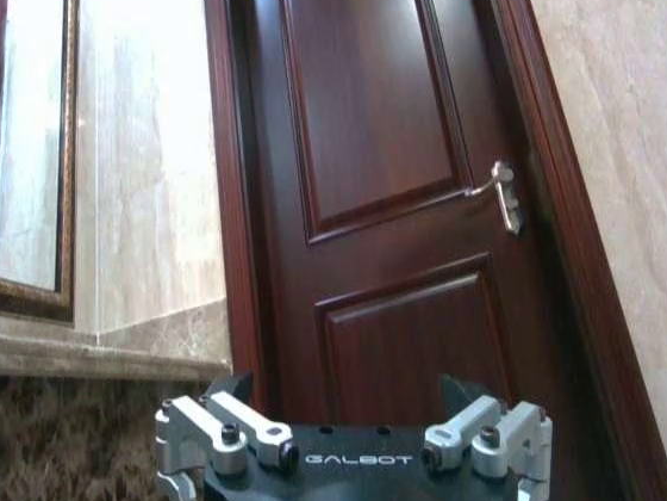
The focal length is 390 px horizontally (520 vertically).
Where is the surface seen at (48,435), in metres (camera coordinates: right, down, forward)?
(-0.360, 0.176, 0.478)

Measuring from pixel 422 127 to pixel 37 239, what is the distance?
1150mm

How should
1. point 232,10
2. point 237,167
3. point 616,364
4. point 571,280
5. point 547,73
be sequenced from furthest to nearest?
point 232,10, point 237,167, point 547,73, point 571,280, point 616,364

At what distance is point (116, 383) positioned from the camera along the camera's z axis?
59.9 cm

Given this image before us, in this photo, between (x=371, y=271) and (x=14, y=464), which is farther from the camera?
(x=371, y=271)

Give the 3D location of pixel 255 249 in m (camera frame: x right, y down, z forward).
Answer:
(-0.201, -0.001, 0.995)

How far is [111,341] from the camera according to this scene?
98.9 centimetres

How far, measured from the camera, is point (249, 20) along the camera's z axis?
1261 mm

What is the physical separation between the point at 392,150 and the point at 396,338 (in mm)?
384

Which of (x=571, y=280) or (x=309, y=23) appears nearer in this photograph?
(x=571, y=280)

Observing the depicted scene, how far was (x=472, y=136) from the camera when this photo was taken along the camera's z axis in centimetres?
103.0

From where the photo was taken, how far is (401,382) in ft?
3.114

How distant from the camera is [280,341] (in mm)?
1026

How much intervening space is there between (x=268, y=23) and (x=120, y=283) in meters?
0.748

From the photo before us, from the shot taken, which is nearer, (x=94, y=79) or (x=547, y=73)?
(x=547, y=73)

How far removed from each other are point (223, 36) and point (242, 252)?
0.512 metres

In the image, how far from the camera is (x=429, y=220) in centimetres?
101.4

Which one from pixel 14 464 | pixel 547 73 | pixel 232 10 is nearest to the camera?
pixel 14 464

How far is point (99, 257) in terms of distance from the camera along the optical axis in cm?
107.9

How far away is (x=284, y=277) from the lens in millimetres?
1063

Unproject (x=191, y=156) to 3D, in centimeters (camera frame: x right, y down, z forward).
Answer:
(-40.5, -19.9, 109.4)

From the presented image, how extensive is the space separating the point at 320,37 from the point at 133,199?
66.5cm

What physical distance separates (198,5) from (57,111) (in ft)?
1.552
